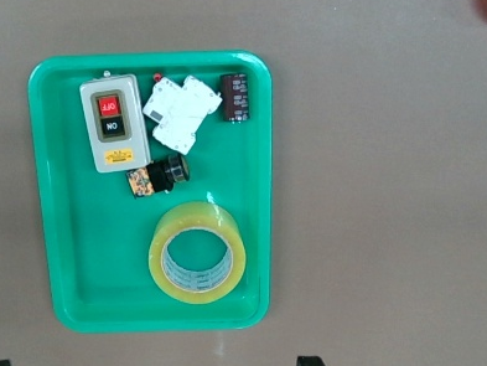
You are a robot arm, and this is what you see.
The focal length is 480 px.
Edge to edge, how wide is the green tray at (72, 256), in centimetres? It's about 26.4 centimetres across.
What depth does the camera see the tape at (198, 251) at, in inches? 23.5 inches or so.
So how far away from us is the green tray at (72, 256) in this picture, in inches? It's roughly 23.3 inches from the lens.
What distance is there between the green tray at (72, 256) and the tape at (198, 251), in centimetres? About 15.6 centimetres apart.
